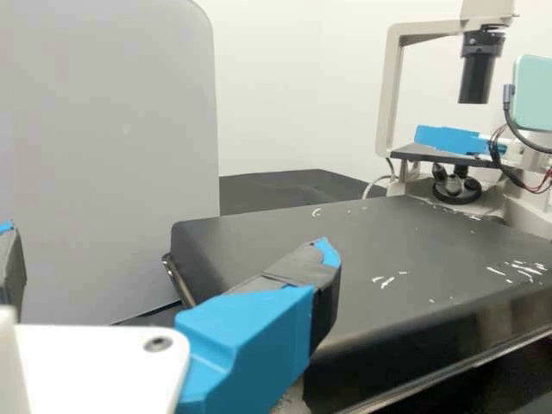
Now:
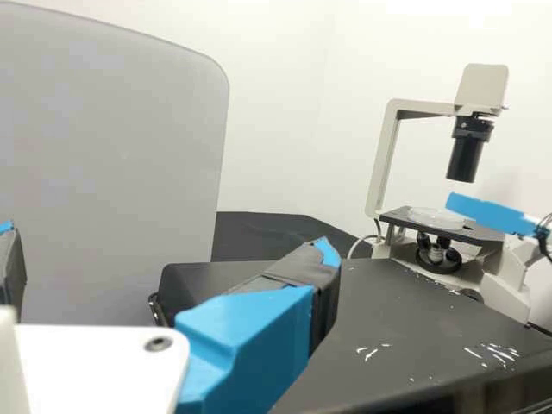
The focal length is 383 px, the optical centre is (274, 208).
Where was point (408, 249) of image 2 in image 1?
[424, 184]
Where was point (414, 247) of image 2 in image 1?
[430, 182]
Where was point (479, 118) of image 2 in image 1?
[489, 31]
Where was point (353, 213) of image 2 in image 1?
[365, 160]
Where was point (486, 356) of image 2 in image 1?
[511, 273]
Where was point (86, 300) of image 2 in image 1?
[100, 266]
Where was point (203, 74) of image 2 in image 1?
[181, 17]
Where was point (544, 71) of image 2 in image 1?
out of view
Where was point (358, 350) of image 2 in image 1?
[374, 280]
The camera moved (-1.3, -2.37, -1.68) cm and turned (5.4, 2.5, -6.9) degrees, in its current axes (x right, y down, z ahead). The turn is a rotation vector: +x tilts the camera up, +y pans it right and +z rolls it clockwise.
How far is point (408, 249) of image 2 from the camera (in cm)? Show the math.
Same point in image 1: (424, 184)
Lens distortion: small
Without the rotation = (424, 184) rotated by (-5.4, -2.5, 6.9) degrees = (405, 237)
Disparity in y = 237 - 249 = -12 px
Pixels from centre = 237 - 208 = 29 px
Depth = (focal length * move down - pixels from centre * move ahead) / disparity = (383 * (-2.37) - 29 * (-1.68)) / (-12) = (-907.71 - (-48.72)) / (-12) = -858.99 / (-12) = 71.6 cm
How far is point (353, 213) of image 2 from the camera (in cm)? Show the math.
Same point in image 1: (365, 160)
Lens distortion: small
Without the rotation = (365, 160) rotated by (-5.4, -2.5, 6.9) degrees = (350, 207)
Disparity in y = 207 - 213 = -6 px, too small to triangulate
Depth by eye ≈ 135.2 cm
